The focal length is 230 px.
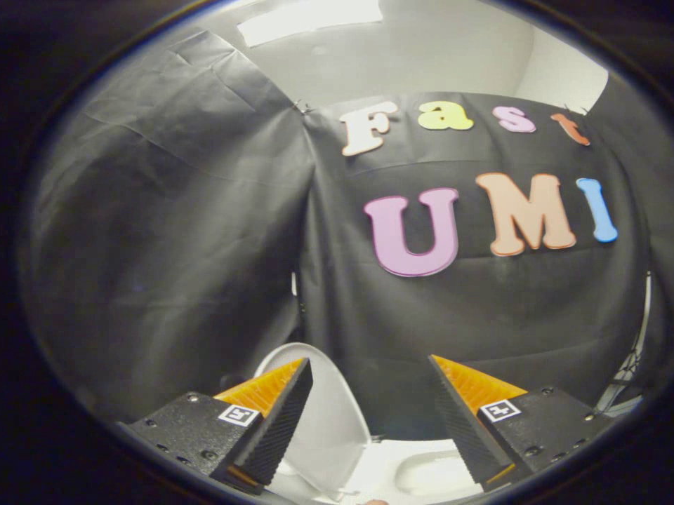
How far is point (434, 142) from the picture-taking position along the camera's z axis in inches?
30.44

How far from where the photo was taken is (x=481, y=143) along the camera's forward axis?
68.5cm

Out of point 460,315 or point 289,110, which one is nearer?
point 460,315

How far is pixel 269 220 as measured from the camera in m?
0.662

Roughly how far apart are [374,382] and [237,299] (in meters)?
0.523

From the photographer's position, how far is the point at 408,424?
525 mm

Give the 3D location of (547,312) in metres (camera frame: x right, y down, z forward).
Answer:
(0.636, 0.215, 0.442)

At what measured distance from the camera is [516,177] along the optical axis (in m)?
0.592

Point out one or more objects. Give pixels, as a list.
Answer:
- white ceiling (408, 49)
- white toilet lid (328, 421)

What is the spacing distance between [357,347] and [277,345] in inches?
10.71

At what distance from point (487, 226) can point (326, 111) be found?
1180 mm

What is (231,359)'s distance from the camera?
1.410 ft

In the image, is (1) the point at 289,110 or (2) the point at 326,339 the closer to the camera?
(2) the point at 326,339

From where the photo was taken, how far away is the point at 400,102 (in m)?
0.930

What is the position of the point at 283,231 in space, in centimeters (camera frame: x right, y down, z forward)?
(-17.3, -7.5, 70.9)

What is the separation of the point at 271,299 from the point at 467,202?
2.342 feet

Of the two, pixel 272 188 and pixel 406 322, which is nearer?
pixel 406 322

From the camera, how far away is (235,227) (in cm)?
56.1
